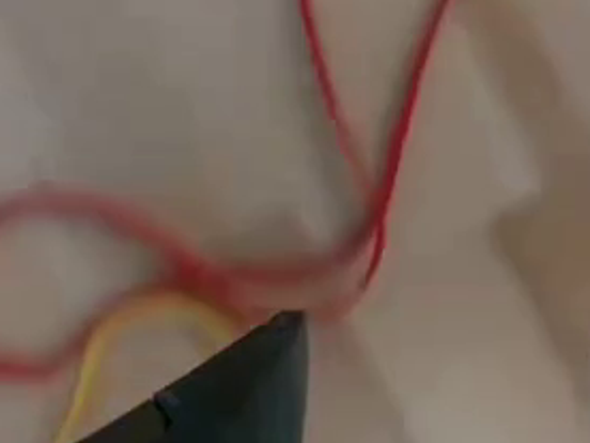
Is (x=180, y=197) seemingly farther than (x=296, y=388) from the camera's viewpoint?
Yes

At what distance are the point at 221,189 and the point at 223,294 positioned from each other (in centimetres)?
2.0

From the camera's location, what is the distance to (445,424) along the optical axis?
0.132m

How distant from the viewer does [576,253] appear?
0.410 feet

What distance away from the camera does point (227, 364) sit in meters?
0.087

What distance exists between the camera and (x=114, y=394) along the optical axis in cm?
13.9

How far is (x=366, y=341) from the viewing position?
132mm

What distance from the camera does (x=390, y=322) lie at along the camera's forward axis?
0.131 meters

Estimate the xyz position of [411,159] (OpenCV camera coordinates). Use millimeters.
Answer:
(22, -11, 126)

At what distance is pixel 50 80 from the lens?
0.132 m

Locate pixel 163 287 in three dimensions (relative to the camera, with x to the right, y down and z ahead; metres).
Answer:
(-0.024, 0.012, 0.135)

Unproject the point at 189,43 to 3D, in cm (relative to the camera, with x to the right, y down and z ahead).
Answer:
(-1.8, -3.1, 12.8)

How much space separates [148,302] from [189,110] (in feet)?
0.120

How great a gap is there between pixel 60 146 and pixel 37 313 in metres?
0.032

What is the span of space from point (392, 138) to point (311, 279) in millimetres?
30

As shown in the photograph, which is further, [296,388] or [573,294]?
[573,294]

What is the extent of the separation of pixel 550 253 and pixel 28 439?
106mm

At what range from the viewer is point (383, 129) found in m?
0.126

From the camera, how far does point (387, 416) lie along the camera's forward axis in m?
0.133

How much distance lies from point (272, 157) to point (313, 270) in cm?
2.2
